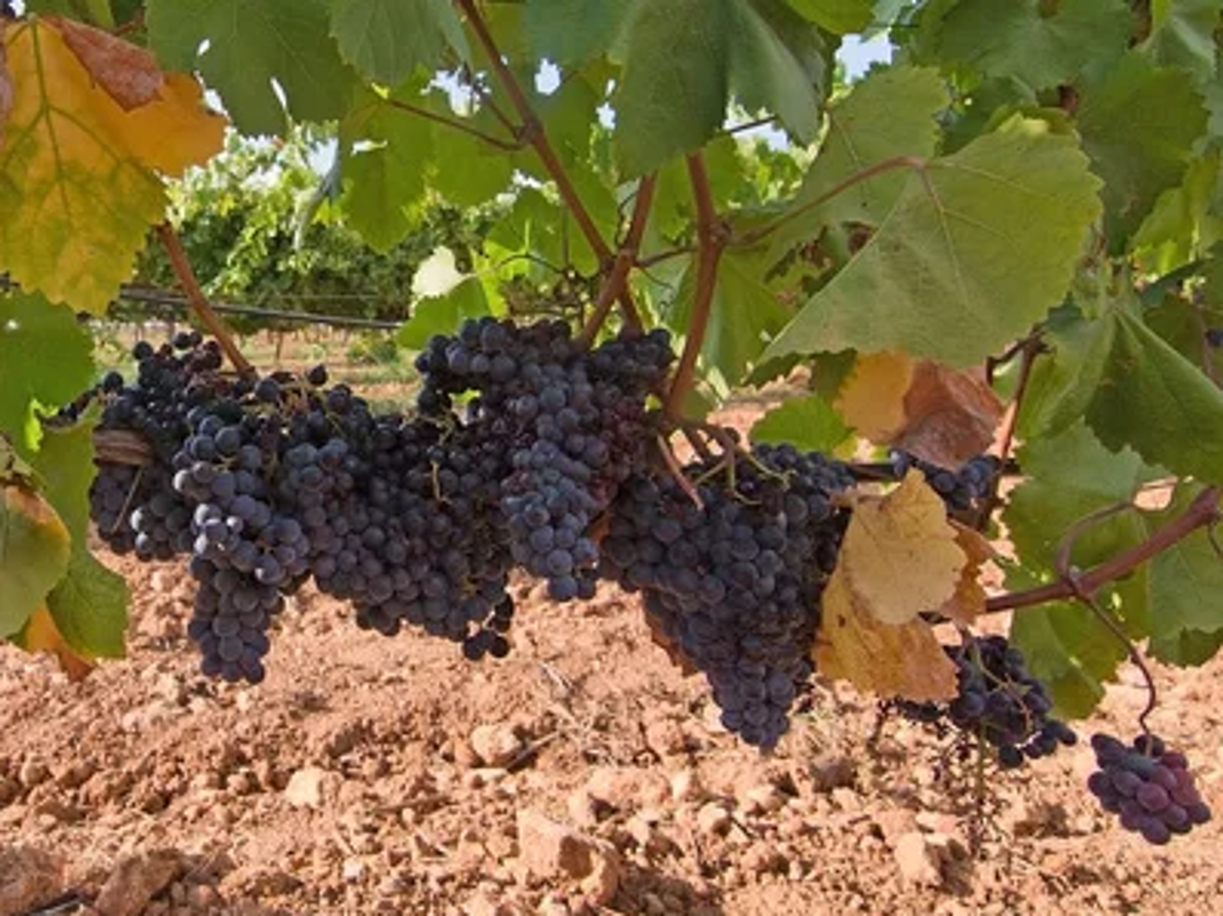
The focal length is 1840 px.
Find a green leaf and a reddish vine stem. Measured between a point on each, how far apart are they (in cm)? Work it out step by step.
Green leaf: at (960, 253), depth ≈ 96.7 cm
Reddish vine stem: at (539, 139), depth ≈ 122.9 cm
Gap in the image plane ≈ 21.3 cm
Depth gap = 122.9 − 96.7 = 26.2 cm
Total distance = √(gap in the image plane² + depth gap²) = √(21.3² + 26.2²) = 33.8 cm
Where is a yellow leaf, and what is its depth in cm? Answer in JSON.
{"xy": [38, 158], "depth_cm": 87.5}
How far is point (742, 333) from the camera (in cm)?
141.8
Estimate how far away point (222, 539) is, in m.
1.075
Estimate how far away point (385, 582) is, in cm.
112.6
